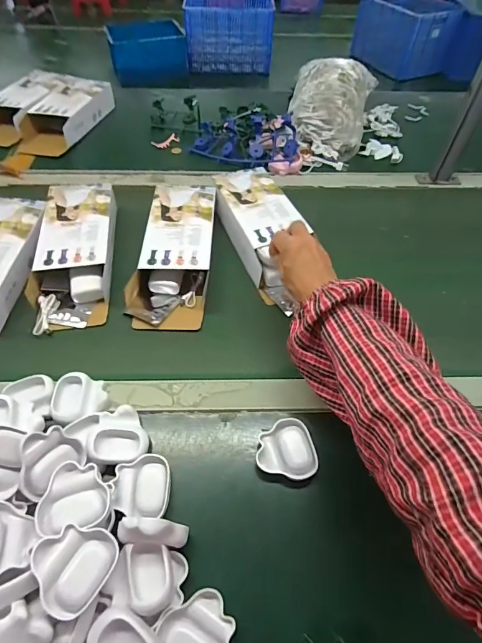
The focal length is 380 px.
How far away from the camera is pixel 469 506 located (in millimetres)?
223

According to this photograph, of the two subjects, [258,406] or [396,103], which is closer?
[258,406]

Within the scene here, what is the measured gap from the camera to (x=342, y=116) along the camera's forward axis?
73.7cm

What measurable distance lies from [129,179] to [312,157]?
35.1 centimetres

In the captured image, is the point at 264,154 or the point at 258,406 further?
the point at 264,154

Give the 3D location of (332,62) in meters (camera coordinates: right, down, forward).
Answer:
(0.192, -0.544, 0.794)

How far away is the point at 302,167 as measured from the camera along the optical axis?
2.413 ft

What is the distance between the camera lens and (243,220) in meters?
0.570

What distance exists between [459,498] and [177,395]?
0.306m

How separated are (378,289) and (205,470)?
0.857 ft

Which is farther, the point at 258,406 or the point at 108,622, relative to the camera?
the point at 258,406

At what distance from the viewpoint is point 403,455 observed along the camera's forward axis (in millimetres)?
268

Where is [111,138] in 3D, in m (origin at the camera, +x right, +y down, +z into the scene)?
(-0.287, -0.406, 0.838)

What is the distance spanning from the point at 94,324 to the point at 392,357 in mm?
379

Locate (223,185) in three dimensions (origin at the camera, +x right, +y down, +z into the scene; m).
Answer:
(-0.028, -0.220, 0.612)

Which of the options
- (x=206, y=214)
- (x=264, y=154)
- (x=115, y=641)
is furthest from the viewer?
(x=264, y=154)

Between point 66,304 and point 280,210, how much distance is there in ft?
1.124

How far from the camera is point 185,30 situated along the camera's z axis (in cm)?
235.1

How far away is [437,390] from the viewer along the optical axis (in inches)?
11.42

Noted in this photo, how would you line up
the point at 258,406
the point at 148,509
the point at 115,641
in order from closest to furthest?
1. the point at 115,641
2. the point at 148,509
3. the point at 258,406

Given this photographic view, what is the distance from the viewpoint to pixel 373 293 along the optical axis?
0.388 m

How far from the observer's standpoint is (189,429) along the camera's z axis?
1.406 ft

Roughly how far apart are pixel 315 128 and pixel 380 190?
178 millimetres
